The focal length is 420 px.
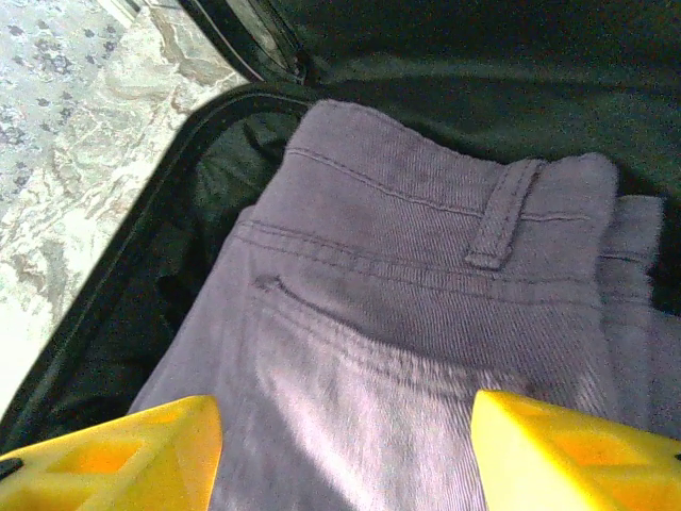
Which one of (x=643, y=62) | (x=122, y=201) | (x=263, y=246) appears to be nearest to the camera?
(x=643, y=62)

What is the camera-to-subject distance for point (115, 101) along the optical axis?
0.509 metres

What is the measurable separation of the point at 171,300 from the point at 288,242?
0.415ft

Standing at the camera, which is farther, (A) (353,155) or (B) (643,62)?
(A) (353,155)

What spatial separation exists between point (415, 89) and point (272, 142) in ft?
0.372

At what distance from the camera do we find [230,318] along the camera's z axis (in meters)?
0.200

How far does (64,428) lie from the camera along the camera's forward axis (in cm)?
25.7

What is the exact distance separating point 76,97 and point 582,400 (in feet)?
2.315

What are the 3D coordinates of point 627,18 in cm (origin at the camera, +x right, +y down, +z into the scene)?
(9.0, -7.5, 13.0)

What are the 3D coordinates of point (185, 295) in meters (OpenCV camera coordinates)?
(-0.105, 0.026, 0.278)

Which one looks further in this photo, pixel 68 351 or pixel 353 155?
pixel 68 351

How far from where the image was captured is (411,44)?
0.654 feet

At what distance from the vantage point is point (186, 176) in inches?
10.66

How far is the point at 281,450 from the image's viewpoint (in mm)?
173

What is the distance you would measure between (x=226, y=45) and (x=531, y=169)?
8.10 inches

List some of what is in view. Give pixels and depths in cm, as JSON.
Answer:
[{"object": "trousers", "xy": [426, 319], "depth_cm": 15.5}]

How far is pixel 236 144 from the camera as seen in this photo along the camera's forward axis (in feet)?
0.909

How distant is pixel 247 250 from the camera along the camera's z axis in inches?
8.02
